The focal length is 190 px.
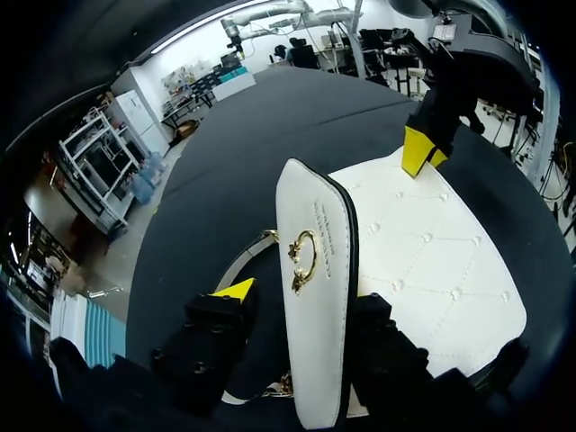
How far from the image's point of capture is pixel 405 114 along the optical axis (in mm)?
298

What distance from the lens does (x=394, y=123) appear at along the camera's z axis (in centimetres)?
28.6

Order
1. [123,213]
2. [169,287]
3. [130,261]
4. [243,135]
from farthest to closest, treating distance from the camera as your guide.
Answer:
[123,213] > [130,261] > [243,135] > [169,287]

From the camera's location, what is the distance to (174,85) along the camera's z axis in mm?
3718

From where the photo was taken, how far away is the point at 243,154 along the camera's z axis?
1.230 feet

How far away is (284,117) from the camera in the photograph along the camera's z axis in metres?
0.44

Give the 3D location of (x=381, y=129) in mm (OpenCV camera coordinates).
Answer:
(166, -151, 286)

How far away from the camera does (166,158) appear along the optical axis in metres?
3.80

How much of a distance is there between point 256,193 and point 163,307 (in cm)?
21.5

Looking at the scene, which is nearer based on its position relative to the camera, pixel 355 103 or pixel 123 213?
pixel 355 103

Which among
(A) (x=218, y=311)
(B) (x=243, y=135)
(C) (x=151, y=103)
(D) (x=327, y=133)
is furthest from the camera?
(C) (x=151, y=103)

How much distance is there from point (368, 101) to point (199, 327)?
20.06 inches

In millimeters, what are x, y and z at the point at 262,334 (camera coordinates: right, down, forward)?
(-23, 109, 147)

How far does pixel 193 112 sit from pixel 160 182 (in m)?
2.60

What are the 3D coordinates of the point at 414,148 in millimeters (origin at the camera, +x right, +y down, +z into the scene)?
(109, -57, 131)

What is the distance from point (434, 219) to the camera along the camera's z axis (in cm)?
11.0

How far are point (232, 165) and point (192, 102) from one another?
531.5cm

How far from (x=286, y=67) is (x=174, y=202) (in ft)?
5.61

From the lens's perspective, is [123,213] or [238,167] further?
[123,213]

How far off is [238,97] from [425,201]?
1.11 meters

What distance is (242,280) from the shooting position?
19.0 centimetres

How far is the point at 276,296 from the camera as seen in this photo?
6.62 inches

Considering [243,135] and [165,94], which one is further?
[165,94]
